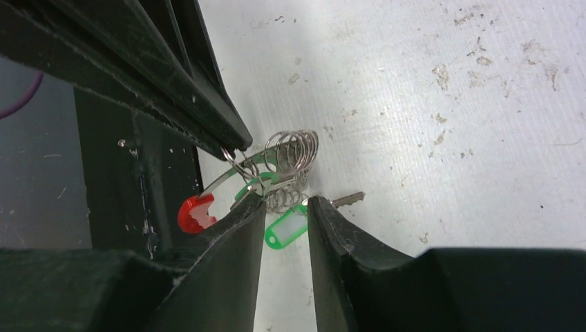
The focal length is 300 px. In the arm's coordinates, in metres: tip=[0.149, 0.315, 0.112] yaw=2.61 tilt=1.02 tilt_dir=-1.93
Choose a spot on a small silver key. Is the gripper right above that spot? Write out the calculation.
Small silver key: pixel (348, 200)
Spot straight below the gripper: (321, 202)
Offset right in the image ≈ 0.023 m
Offset up in the image ≈ 0.002 m
Image right, in the arm's axes = (cos(yaw), sin(yaw)) = (cos(2.61), sin(2.61)) = (-0.862, 0.507)
Image up, in the arm's axes = (-sin(yaw), cos(yaw)) = (-0.507, -0.862)
Move = offset right × image right + offset up × image up = 0.023 × (-0.862, 0.507) + 0.002 × (-0.507, -0.862) = (-0.021, 0.010) m
Goal = tip + move = (0.149, 0.315) + (-0.021, 0.010) = (0.128, 0.325) m
Length of the move = √((-0.021)² + 0.010²) = 0.023 m
Lined up (within 0.02 m)? 0.023 ≥ 0.02, so no
